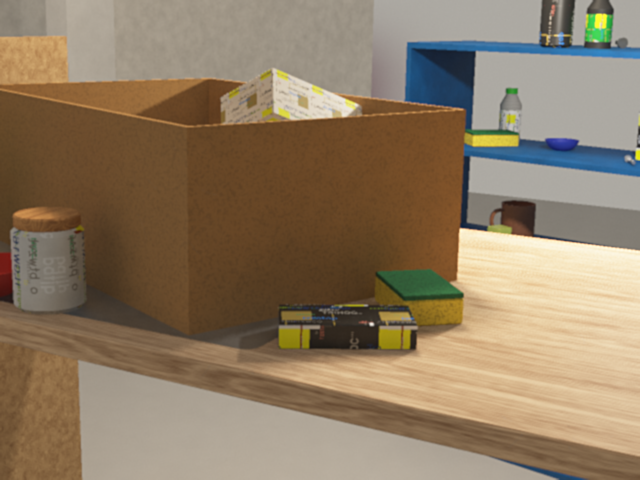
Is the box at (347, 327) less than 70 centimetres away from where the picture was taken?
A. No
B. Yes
A. No
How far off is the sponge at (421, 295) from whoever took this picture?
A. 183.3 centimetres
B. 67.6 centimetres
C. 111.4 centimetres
C. 111.4 centimetres
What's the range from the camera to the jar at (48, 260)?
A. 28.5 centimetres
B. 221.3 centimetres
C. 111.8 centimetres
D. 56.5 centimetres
C. 111.8 centimetres
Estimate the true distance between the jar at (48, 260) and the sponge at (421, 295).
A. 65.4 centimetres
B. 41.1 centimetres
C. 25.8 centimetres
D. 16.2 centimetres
B. 41.1 centimetres
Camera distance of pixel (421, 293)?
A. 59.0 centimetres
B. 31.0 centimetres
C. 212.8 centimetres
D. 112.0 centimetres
D. 112.0 centimetres
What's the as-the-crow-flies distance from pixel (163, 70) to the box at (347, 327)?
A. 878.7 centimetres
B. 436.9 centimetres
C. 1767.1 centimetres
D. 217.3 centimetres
B. 436.9 centimetres
